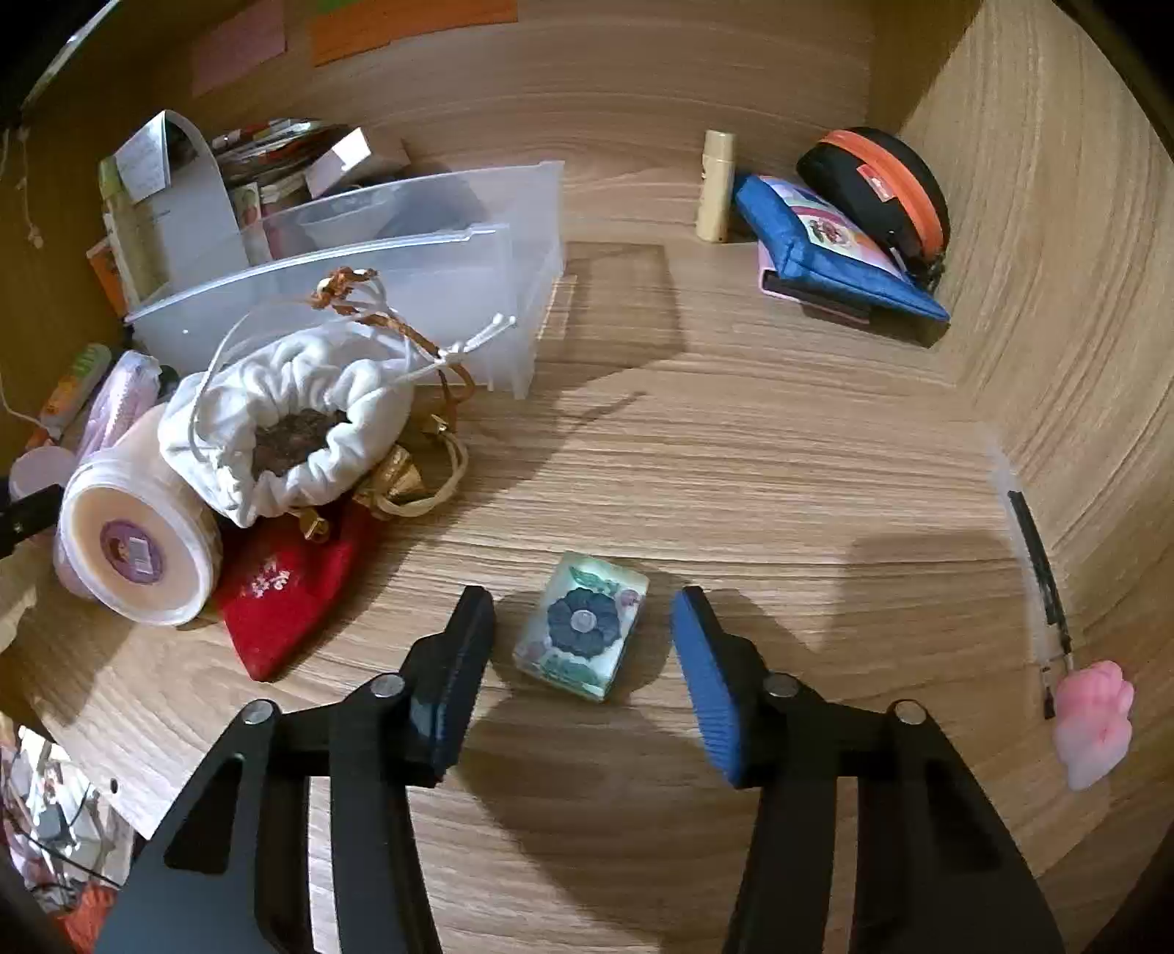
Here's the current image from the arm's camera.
how far away is the small flower-patterned box located at x=572, y=641 from the white drawstring pouch located at x=356, y=369 9.8 cm.
How much is the width of the small flower-patterned box? 2.6 cm.
